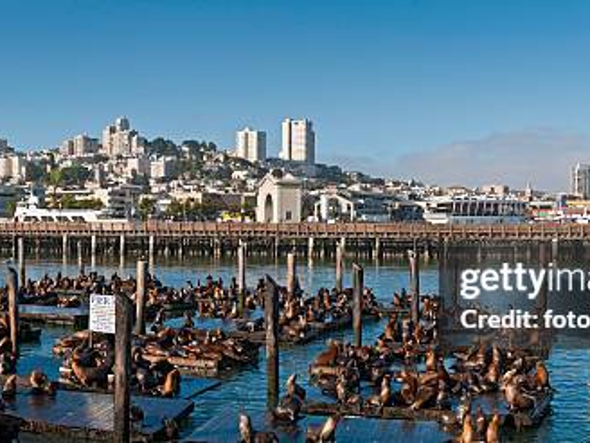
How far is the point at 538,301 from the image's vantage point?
1719 cm

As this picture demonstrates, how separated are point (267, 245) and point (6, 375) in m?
48.4

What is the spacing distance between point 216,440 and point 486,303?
229 inches

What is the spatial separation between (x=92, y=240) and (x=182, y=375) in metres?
45.1

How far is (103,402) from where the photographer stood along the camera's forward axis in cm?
1769

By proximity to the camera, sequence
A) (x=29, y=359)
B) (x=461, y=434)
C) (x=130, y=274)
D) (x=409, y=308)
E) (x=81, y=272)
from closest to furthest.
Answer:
(x=461, y=434) < (x=29, y=359) < (x=409, y=308) < (x=81, y=272) < (x=130, y=274)

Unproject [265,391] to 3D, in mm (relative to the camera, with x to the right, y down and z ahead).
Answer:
(-584, 3363, 20311)

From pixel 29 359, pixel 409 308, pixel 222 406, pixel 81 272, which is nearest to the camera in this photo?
pixel 222 406

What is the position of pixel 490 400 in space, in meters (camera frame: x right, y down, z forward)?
(3.42, 3.13, 17.80)

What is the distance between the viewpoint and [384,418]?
1698 centimetres

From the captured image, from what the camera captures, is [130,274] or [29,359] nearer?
[29,359]

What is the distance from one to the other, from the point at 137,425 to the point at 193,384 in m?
4.71

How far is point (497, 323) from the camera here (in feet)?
52.6

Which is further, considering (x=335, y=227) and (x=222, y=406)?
(x=335, y=227)

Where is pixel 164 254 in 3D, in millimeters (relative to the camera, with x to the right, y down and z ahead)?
(-8632, 2207, 68383)

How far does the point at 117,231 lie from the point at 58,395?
1971 inches

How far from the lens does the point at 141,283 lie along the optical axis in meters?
27.6

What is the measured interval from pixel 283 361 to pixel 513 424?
844 cm

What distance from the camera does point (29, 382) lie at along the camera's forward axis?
18.6 metres

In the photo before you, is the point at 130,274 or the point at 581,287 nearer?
the point at 581,287

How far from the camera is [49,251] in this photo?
232 ft

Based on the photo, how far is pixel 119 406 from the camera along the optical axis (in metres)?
14.0

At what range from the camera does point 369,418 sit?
16.9m
